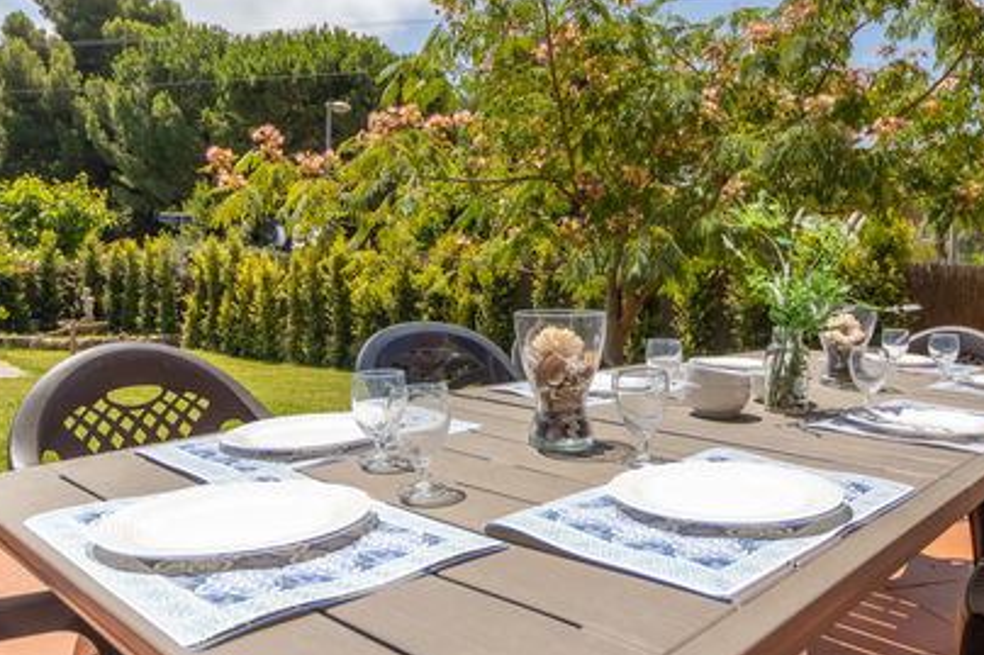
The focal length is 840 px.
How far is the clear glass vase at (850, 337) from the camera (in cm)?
218.8
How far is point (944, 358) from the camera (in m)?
2.340
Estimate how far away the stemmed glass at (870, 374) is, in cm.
187.9
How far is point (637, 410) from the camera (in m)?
1.325
